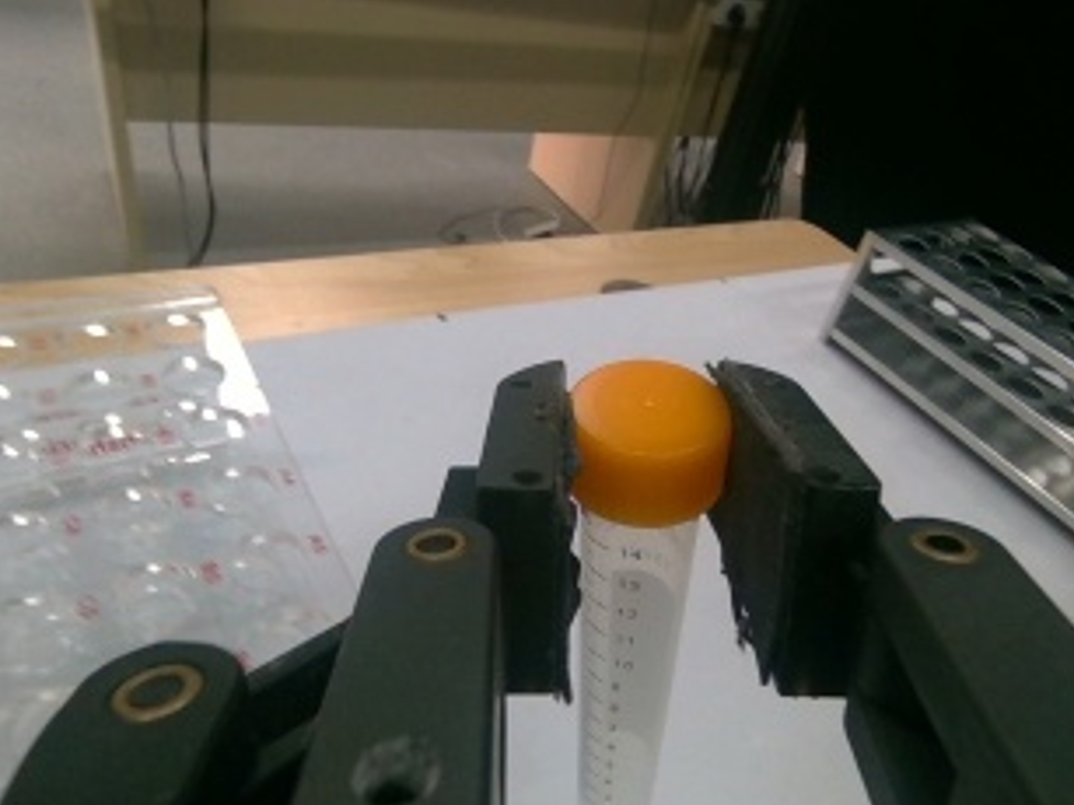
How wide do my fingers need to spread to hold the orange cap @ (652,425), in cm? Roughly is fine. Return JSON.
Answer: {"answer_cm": 2}
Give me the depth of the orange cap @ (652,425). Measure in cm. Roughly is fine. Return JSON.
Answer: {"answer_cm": 9}
